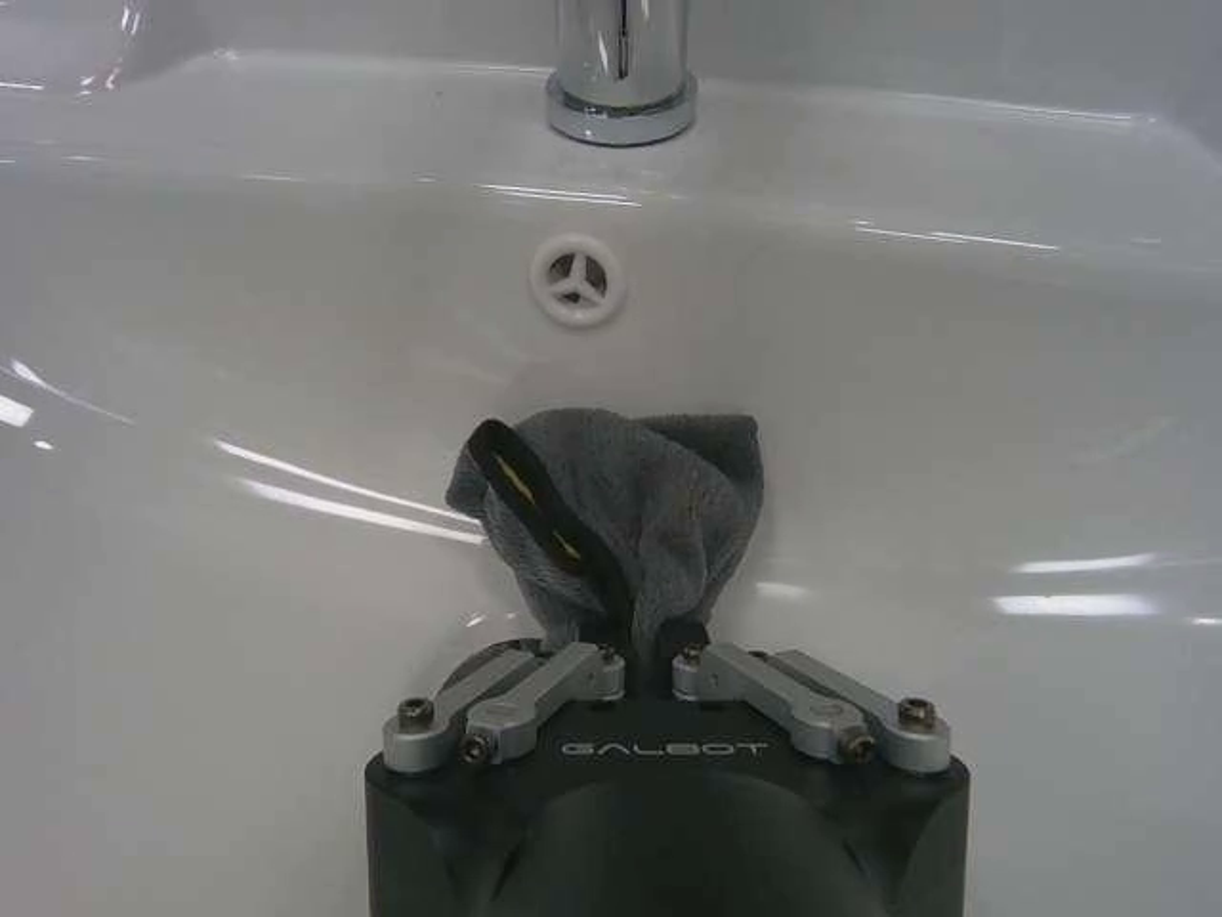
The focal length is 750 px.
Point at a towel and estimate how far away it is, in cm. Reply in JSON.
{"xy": [621, 520], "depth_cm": 19.4}
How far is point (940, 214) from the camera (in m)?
0.21
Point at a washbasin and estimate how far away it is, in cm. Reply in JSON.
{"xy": [270, 310], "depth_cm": 24.7}
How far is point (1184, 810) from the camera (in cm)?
19.0
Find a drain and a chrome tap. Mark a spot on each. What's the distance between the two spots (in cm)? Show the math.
Drain: pixel (579, 287), depth ≈ 22.3 cm
Chrome tap: pixel (621, 86), depth ≈ 23.0 cm
Difference in the image plane ≈ 6.6 cm
Depth difference = 23.0 − 22.3 = 0.7 cm
Distance = √(difference in the image plane² + depth difference²) = √(6.6² + 0.7²) = 6.6 cm
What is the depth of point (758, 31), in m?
0.25
